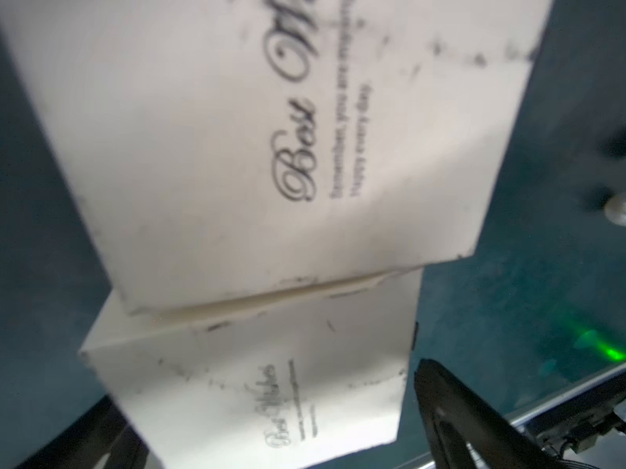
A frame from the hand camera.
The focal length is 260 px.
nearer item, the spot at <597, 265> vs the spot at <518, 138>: the spot at <518, 138>
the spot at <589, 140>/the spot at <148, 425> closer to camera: the spot at <148, 425>
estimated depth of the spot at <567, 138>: 98 mm
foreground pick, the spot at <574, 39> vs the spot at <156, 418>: the spot at <156, 418>
